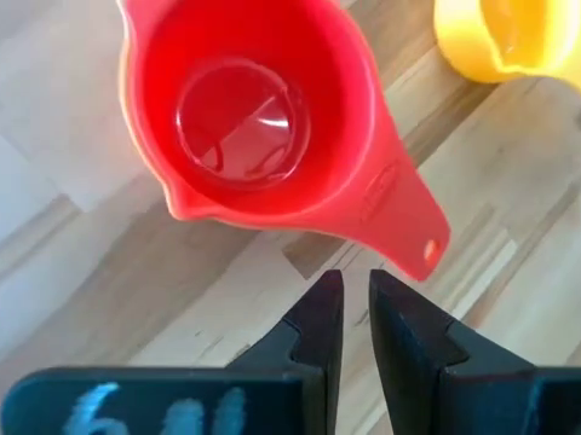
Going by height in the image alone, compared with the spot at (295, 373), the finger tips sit higher.
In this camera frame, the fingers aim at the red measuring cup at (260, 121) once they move up.
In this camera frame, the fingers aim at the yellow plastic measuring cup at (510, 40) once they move up.
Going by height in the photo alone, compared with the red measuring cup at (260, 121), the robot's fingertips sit lower.
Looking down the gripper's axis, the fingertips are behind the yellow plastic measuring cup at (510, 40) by 0.153 metres.
